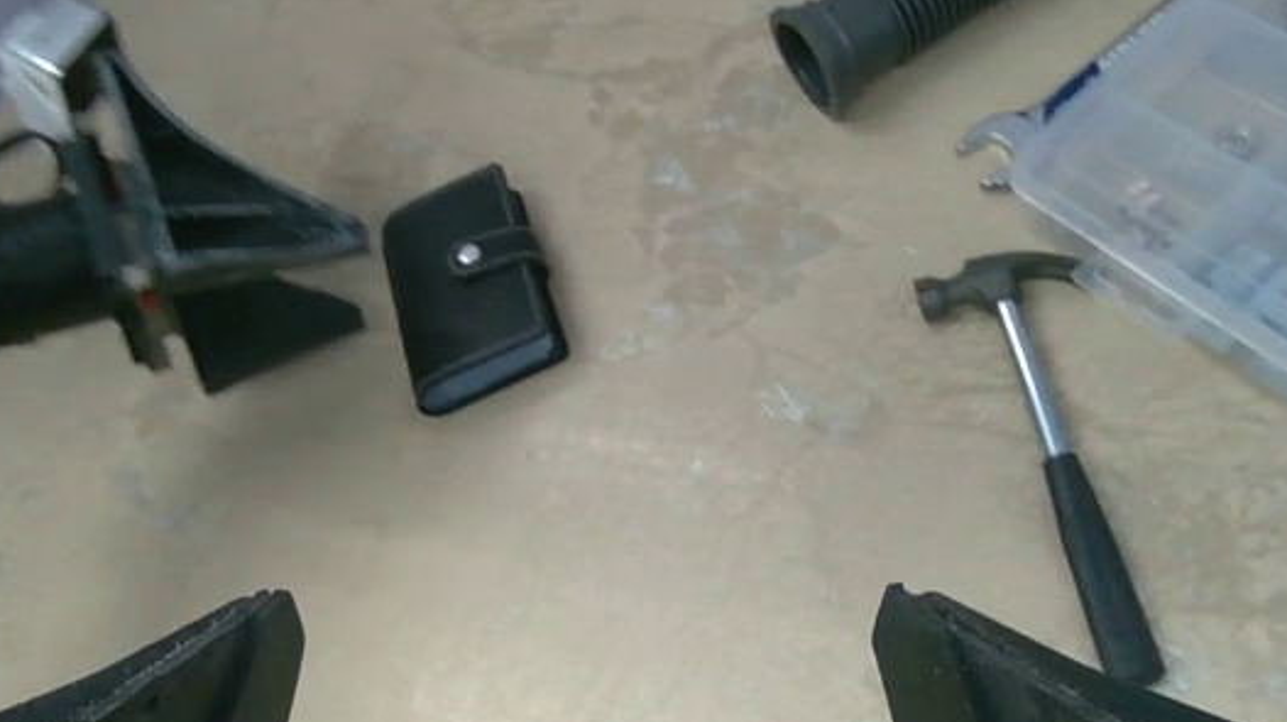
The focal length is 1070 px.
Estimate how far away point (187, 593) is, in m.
0.505
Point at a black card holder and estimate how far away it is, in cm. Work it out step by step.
Location: (466, 263)
Edge pixels: (395, 308), (547, 270)
Size in the image = sqrt((547 - 395)^2 + (308 - 270)^2) = 157 px
Actual size ≈ 7.6 cm
Distance = focal length * actual size / size in the image = 1070 * 7.6 / 157 = 51.8 cm
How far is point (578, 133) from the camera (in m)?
0.535
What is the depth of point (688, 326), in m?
0.464
